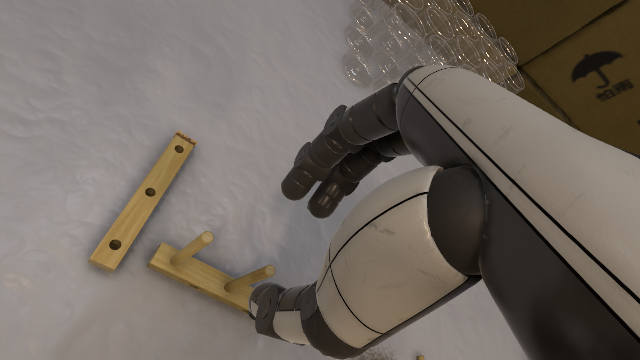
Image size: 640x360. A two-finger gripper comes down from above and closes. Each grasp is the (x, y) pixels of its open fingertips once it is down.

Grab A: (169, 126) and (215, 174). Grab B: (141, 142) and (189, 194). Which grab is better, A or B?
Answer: B

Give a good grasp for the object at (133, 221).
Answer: [[124, 184], [169, 208]]

